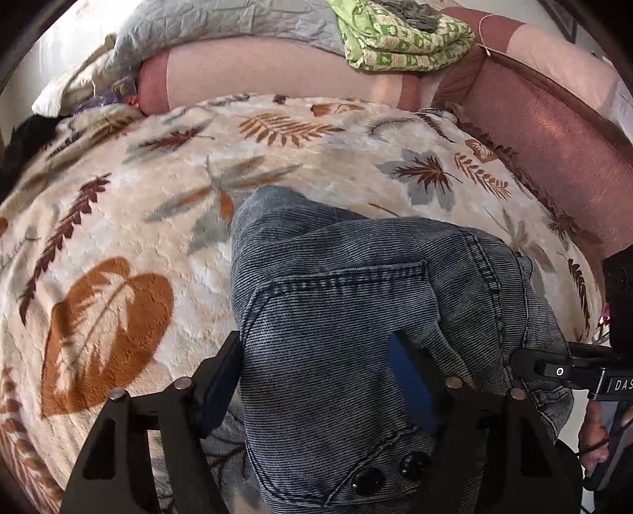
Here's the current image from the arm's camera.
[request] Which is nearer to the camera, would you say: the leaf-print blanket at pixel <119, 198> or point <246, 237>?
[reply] point <246, 237>
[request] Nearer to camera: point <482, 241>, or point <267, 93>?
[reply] point <482, 241>
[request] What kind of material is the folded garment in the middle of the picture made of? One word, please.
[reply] Denim
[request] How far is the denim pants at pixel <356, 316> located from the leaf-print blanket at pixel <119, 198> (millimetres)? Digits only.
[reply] 270
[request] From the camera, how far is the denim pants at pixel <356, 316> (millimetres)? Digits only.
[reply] 104
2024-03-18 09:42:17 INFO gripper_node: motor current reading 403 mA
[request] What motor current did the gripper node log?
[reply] 403 mA
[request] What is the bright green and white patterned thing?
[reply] It's a folded piece of patterned fabric.
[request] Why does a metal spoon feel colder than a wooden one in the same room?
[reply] Metal conducts heat away from your hand faster than wood does, so it feels colder even at the same temperature.
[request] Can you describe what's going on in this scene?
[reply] A folded dark denim garment is held out in front of the camera, with black gripper jaws around its lower part. Behind it is a bed with a cream cover printed with brown and grey leaves, and more folded fabrics lie at the far end. Part of a person's hand shows at the right edge, near a black handle.
